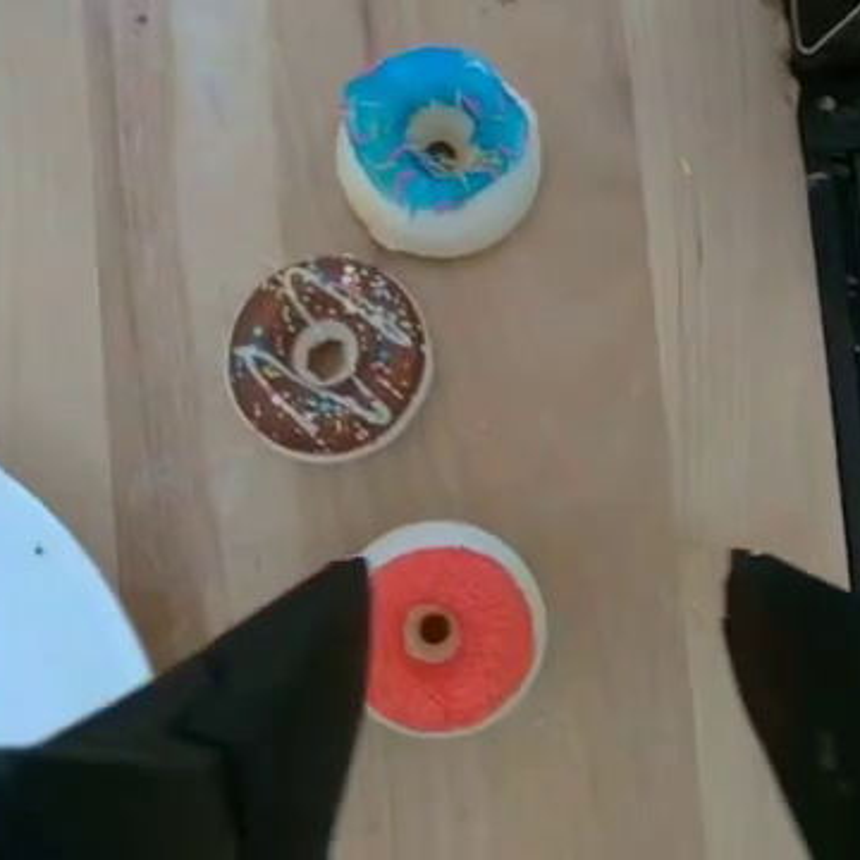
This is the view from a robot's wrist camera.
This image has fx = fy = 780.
Q: Identify which of the tiny brown donut at pixel (328, 359) and the tiny red donut at pixel (447, 634) is closer to the gripper's fingertips.
(a) the tiny red donut
(b) the tiny brown donut
A: a
Q: In the frame, is the tiny blue donut at pixel (440, 149) right or left of the jaws?
(a) right
(b) left
A: b
Q: Up or down: which image direction moves the gripper away from the tiny blue donut at pixel (440, 149)?
(a) down
(b) up
A: a
